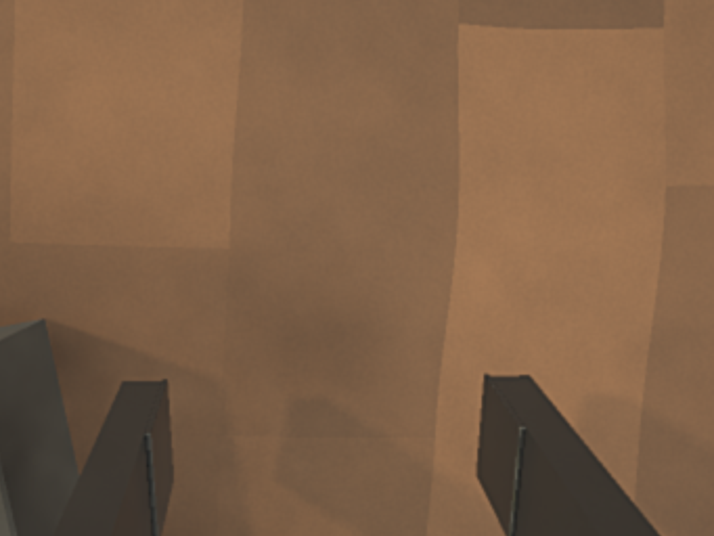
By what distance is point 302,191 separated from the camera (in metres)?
0.179

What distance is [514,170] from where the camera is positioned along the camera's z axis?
0.187m

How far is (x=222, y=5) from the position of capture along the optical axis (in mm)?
173

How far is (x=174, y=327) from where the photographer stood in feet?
0.575

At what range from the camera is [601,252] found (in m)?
0.192

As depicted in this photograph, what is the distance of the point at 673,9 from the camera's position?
0.628 ft

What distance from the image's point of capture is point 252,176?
176 mm

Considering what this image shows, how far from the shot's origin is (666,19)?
0.627 ft

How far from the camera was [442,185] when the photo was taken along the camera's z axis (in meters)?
0.184
